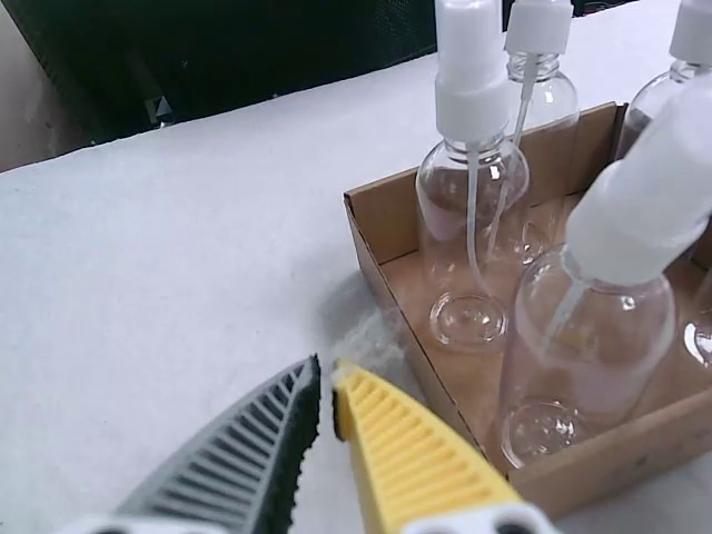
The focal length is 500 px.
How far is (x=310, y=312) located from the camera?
0.25 m

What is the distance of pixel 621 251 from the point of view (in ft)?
0.34

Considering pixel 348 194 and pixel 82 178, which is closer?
pixel 348 194

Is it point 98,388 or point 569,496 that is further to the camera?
point 98,388

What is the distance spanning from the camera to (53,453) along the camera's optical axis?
0.734 feet

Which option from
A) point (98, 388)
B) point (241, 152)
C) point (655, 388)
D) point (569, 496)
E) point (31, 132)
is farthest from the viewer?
point (31, 132)

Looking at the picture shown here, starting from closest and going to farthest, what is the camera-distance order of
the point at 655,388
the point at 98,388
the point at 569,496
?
the point at 569,496 → the point at 655,388 → the point at 98,388

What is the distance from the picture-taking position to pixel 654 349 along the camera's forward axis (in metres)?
0.12

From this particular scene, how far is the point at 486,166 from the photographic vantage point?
0.17 m

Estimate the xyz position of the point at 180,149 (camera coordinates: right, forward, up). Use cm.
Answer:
(-13.1, 37.4, 8.9)

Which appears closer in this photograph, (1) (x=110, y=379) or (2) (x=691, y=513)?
(2) (x=691, y=513)

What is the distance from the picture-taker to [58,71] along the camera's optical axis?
1.22m

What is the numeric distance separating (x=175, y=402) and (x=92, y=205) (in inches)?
7.26

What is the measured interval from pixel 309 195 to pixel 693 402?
22.7 centimetres

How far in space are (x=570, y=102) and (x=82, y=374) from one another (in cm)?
25.8

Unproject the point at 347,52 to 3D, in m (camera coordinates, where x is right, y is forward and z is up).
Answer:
(-0.011, 0.586, 0.252)

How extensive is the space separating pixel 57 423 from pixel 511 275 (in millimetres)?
219

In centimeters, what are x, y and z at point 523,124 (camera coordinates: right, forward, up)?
(6.8, 20.5, 5.9)

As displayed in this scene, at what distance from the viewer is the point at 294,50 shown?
57.6 centimetres

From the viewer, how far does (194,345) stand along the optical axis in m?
0.25

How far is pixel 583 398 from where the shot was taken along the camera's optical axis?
0.14 m

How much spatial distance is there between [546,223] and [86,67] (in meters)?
1.30
